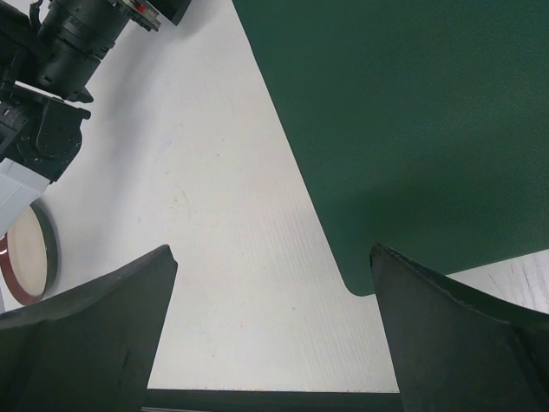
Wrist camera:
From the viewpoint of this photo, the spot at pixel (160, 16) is 403mm away.
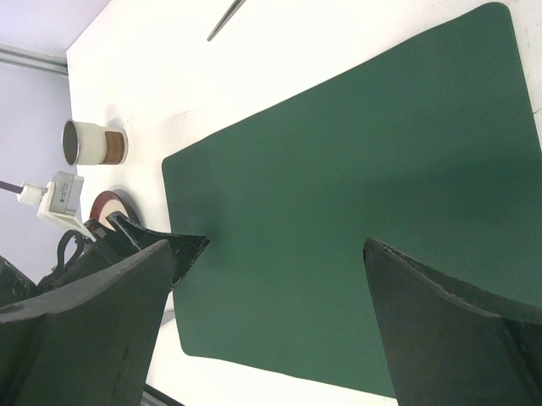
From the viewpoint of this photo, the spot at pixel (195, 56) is 442mm away.
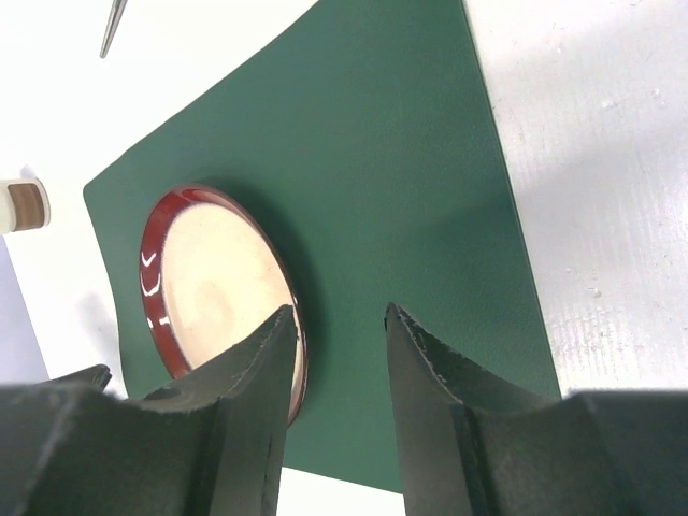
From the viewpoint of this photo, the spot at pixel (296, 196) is 267mm away.
